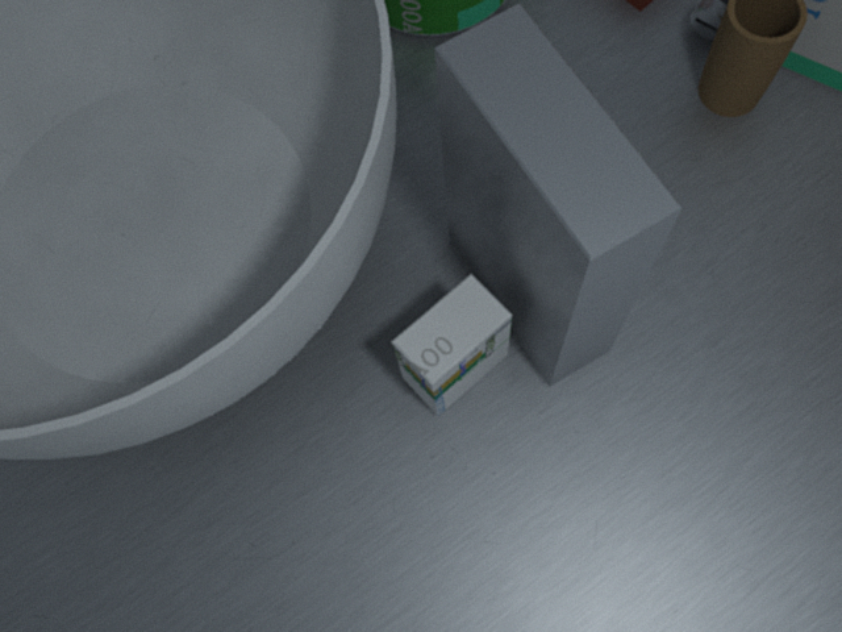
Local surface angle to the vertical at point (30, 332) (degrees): 90
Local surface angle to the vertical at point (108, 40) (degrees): 39
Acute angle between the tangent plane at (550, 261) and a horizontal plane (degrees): 90
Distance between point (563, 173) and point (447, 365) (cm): 9
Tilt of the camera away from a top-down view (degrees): 20
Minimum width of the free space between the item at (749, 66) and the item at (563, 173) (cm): 10
